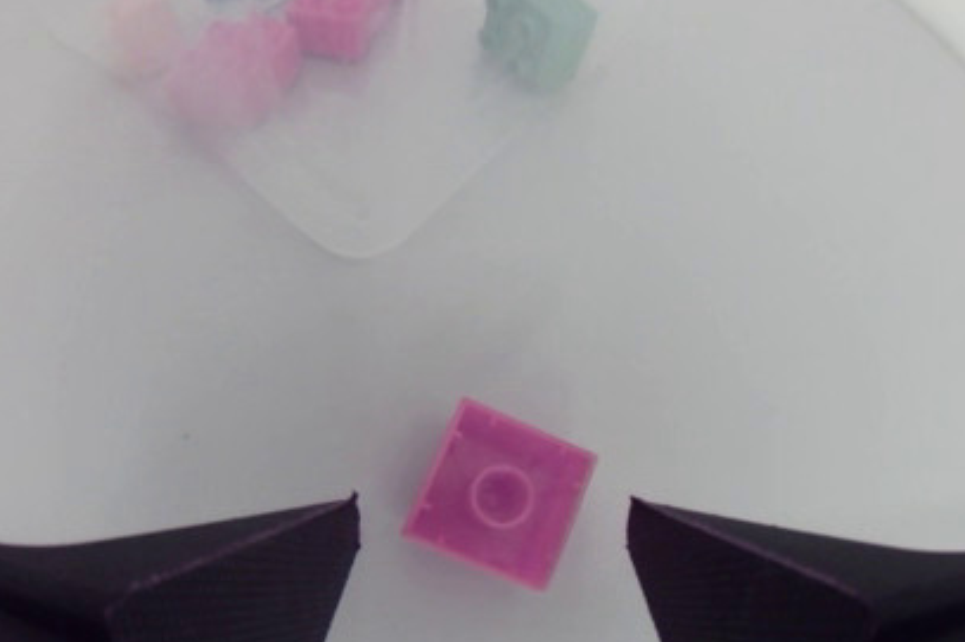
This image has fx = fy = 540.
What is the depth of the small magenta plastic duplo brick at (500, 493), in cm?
11.0
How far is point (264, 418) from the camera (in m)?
0.124
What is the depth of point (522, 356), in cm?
13.9
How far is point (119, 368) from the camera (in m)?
0.121
